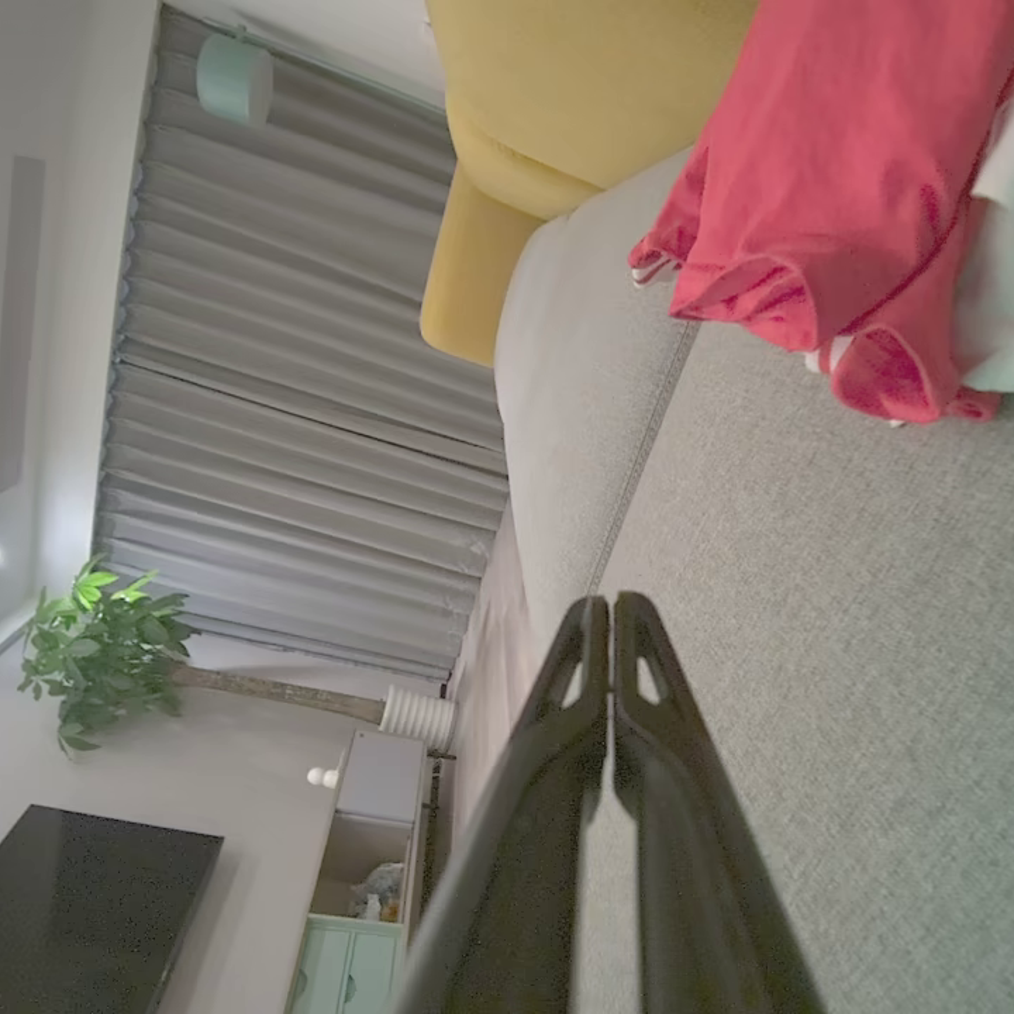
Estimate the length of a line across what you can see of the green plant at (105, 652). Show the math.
Real size: about 77.1 cm
Edge pixels: (90, 750), (118, 578)
Size in pixels = sqrt((118 - 90)^2 + (750 - 578)^2) = 174 px
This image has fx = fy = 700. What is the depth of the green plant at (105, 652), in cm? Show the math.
Distance from the camera = focal length * real size / size in pixels = 700 * 77.1 / 174 = 310.2 cm
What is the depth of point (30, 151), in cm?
268.9
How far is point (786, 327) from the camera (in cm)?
17.1
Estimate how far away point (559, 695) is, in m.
0.083
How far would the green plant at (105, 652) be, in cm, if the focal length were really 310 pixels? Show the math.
Distance from the camera = focal length * real size / size in pixels = 310 * 77.1 / 174 = 137.4 cm
